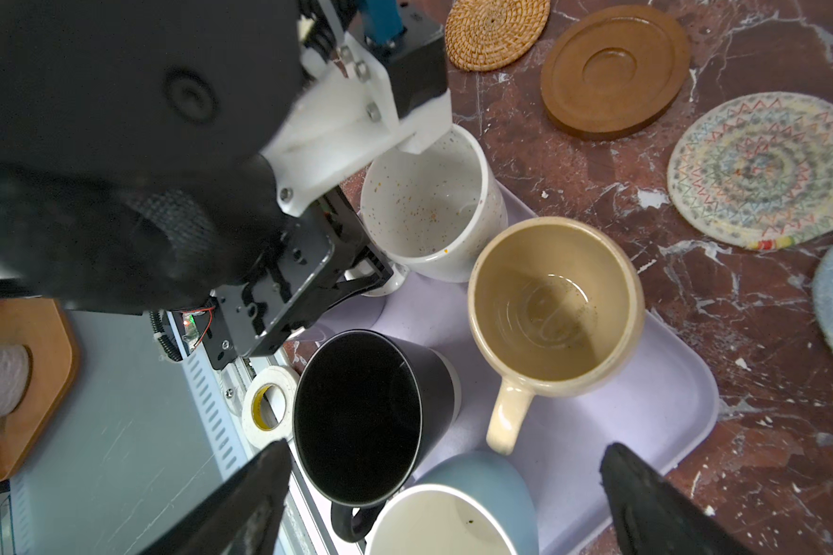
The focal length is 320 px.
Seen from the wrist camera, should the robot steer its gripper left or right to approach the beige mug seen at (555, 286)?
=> Right
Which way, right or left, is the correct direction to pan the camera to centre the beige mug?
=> Right
